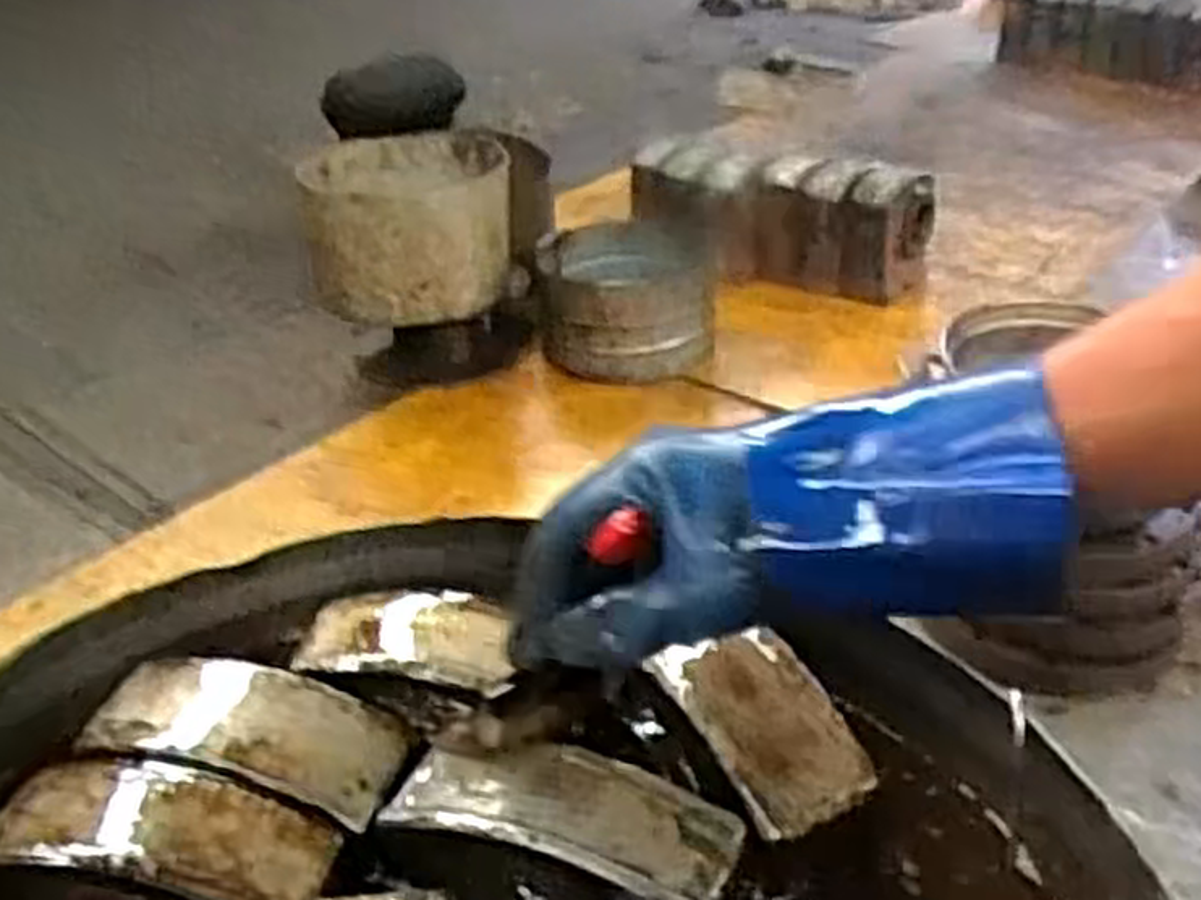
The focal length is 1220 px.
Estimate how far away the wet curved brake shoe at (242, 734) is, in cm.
58.8
